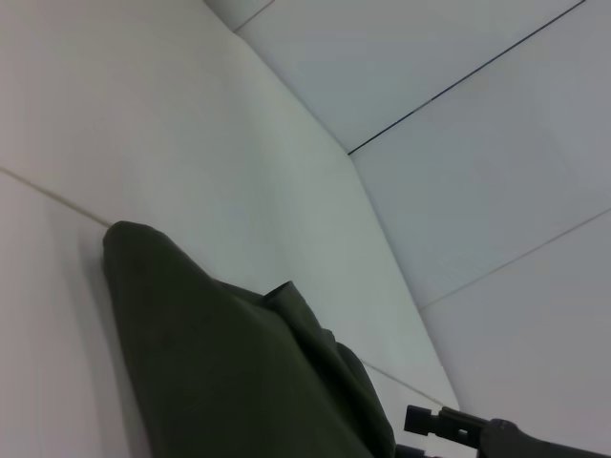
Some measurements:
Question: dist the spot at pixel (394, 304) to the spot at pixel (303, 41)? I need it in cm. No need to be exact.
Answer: 47cm

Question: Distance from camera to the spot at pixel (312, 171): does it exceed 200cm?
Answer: Nope

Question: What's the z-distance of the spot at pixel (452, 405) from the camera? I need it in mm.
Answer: 896mm

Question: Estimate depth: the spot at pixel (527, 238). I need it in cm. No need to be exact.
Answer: 98cm

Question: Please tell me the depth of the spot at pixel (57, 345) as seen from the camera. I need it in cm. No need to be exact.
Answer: 29cm

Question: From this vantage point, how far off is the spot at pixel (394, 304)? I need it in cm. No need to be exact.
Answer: 91cm

